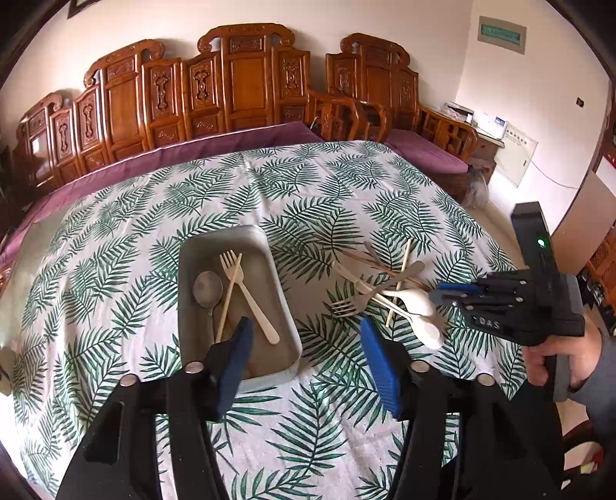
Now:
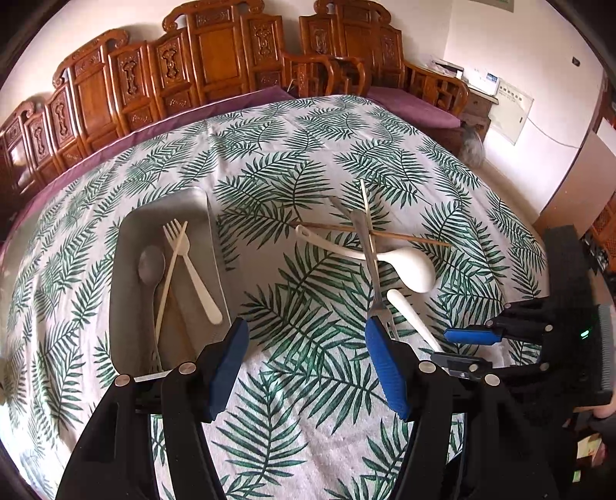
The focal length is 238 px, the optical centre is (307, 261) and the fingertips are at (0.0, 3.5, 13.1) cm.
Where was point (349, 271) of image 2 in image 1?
[378, 307]
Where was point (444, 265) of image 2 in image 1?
[450, 304]
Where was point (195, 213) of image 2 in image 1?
[250, 247]
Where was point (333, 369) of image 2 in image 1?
[367, 381]
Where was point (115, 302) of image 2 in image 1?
[181, 320]
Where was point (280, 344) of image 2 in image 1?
[326, 361]
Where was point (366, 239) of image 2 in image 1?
[391, 281]
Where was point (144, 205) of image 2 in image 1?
[199, 232]
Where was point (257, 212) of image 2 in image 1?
[301, 252]
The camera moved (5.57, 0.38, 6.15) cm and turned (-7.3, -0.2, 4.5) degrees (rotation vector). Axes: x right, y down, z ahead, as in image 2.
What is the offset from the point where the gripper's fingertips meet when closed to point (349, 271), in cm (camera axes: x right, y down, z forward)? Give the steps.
In image 1: (378, 307)
Lens distortion: too large to triangulate
Depth by eye ≈ 25.6 cm
Right of the camera = (x - centre x) * depth / focal length = (349 - 307) * 25.6 / 238 = 4.5 cm
Down from the camera = (y - centre y) * depth / focal length = (271 - 261) * 25.6 / 238 = 1.1 cm
Offset = (right, down, depth) - fingertips = (4.5, 1.1, 25.6) - (0.0, 3.5, 13.1) = (4.5, -2.4, 12.5) cm
If I closed now, would that point be between the fingertips? no
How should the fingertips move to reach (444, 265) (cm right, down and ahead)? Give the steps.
In image 1: (450, 304)
Lens distortion: too large to triangulate
Depth by eye ≈ 26.2 cm
Right of the camera ≈ 17.1 cm
Down from the camera ≈ 0.5 cm
Offset = (right, down, depth) - fingertips = (17.1, 0.5, 26.2) - (0.0, 3.5, 13.1) = (17.1, -3.0, 13.1) cm
If I closed now, would that point be between the fingertips? no
